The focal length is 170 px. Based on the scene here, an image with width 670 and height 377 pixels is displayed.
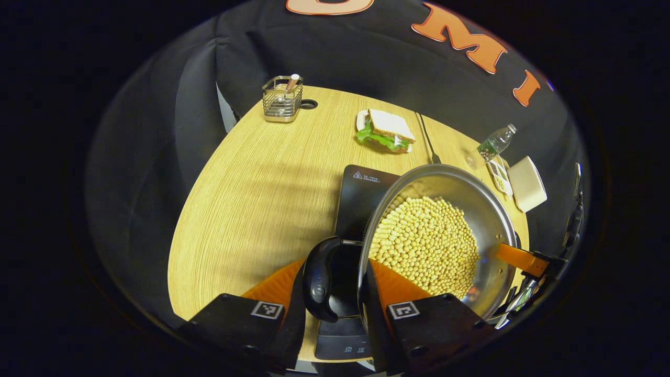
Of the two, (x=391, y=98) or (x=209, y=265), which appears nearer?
(x=209, y=265)

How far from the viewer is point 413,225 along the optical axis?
18.9cm

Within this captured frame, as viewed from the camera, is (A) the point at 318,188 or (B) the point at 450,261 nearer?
(B) the point at 450,261

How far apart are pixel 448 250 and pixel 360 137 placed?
11.20 inches

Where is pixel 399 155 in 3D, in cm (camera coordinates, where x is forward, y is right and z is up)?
(33.8, 13.9, 8.8)

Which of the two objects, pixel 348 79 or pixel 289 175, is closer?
pixel 289 175

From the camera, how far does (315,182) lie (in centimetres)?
27.4

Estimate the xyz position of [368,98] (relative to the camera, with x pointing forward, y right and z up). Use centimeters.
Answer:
(48.8, 11.6, 36.3)

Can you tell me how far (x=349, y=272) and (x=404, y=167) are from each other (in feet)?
0.845

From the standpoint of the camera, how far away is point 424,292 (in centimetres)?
7.5

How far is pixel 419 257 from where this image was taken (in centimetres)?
16.9

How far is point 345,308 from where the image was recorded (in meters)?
0.137

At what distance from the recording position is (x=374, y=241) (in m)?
0.161

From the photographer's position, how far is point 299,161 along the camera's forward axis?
0.292 metres

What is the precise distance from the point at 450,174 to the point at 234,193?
0.324 m

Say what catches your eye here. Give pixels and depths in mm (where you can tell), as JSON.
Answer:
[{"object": "pot", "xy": [439, 230], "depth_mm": 197}, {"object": "wire basket", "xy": [282, 98]}, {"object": "sandwich", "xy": [387, 131], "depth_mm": 313}, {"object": "induction cooktop", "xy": [364, 188]}]

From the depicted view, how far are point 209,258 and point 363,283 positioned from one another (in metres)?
0.225

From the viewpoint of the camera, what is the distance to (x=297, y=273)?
111 millimetres
